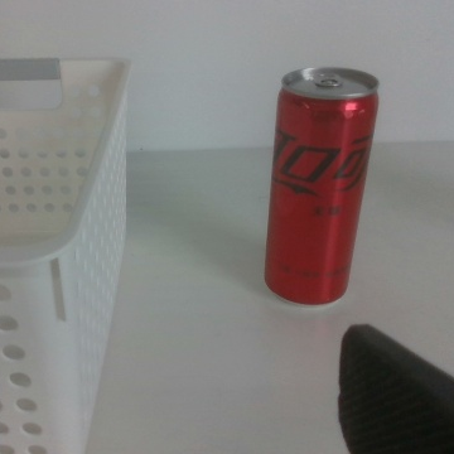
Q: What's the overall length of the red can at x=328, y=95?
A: I'd say 15.0 cm.
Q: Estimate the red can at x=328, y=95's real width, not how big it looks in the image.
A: About 5.2 cm.
